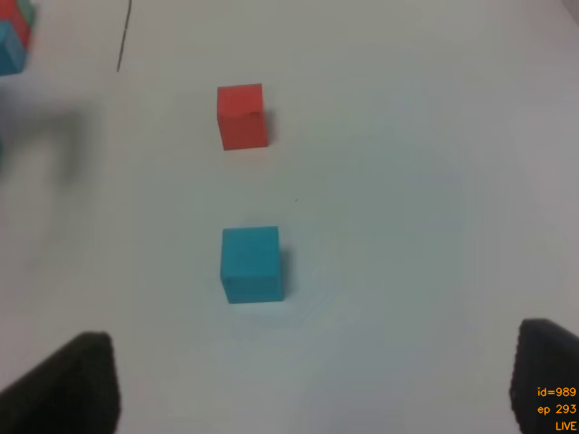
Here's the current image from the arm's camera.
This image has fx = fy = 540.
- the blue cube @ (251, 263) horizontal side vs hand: Left.
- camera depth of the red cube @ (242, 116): 45.2 centimeters.
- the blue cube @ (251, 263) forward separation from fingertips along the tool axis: 22.9 centimeters.
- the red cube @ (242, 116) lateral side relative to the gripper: Left.
